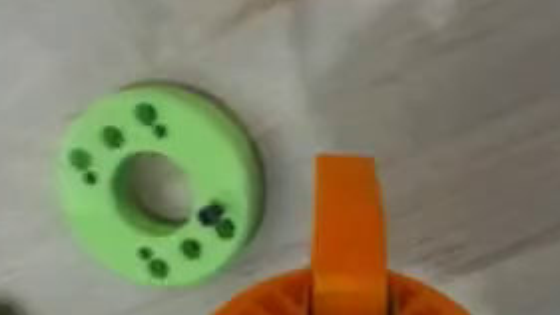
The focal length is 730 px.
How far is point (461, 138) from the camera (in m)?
0.305
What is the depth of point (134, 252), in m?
0.325
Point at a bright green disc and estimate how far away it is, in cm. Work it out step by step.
Position in the image: (156, 120)
Endpoints: (86, 110), (234, 258)
Size in pixels = √((234 − 86)² + (258 − 110)²) = 209 px
Actual size ≈ 8.8 cm
Depth = focal length × actual size / size in pixels = 730 × 8.8 / 209 = 30.7 cm
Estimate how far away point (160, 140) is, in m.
0.305
